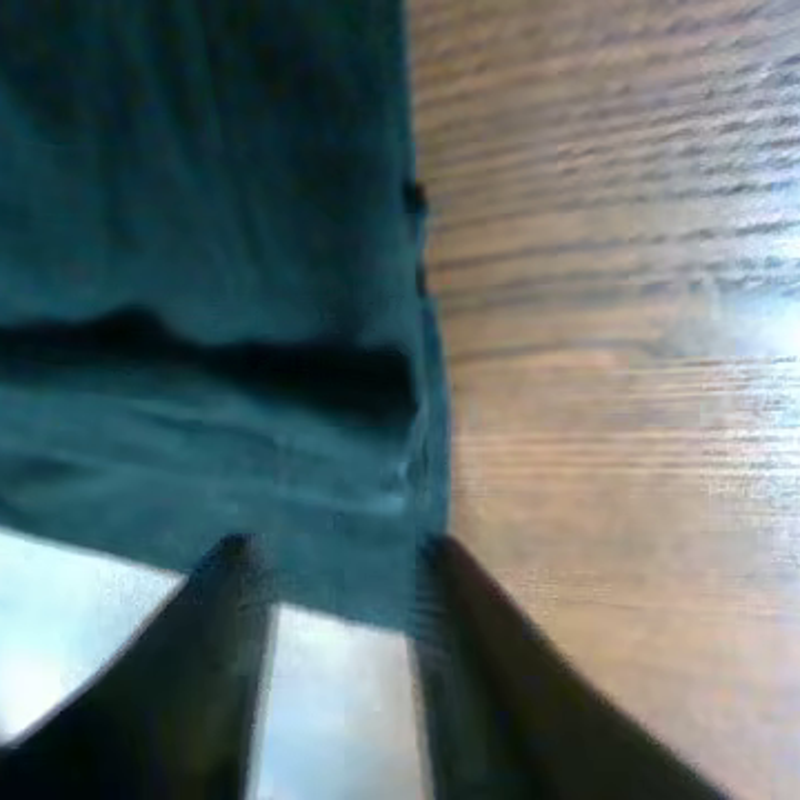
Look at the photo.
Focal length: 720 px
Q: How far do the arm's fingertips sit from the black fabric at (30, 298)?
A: about 9.3 cm
